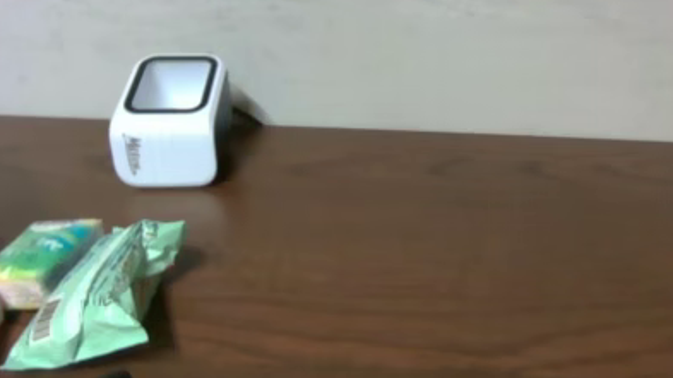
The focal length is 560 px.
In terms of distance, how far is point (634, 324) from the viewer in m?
0.326

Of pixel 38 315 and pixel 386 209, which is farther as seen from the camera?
pixel 386 209

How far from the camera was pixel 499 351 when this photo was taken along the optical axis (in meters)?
0.317

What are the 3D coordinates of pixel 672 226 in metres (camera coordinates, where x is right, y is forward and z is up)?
(0.275, 0.422, -0.030)

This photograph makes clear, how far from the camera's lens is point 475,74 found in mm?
574

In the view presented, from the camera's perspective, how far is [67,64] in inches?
25.56

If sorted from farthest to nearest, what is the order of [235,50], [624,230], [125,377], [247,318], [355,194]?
[235,50] → [355,194] → [624,230] → [247,318] → [125,377]

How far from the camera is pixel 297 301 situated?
0.371 meters

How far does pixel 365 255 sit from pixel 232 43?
1.007ft

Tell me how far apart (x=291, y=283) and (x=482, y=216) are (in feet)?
0.554

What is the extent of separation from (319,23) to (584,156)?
0.303 meters

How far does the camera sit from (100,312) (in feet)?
1.040

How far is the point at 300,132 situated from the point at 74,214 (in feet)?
0.770

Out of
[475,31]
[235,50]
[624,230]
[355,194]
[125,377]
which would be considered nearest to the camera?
[125,377]

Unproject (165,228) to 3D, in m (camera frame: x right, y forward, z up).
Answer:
(-0.110, 0.381, -0.026)

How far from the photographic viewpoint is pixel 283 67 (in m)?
0.608

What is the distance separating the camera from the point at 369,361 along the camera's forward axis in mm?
319

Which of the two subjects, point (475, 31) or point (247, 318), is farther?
point (475, 31)

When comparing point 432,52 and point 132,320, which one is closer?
point 132,320

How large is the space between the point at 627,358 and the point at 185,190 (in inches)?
15.04

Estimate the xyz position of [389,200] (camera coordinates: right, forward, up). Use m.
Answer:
(0.047, 0.479, -0.011)

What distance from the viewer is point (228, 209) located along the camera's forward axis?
481 millimetres

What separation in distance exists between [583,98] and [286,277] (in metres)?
0.376
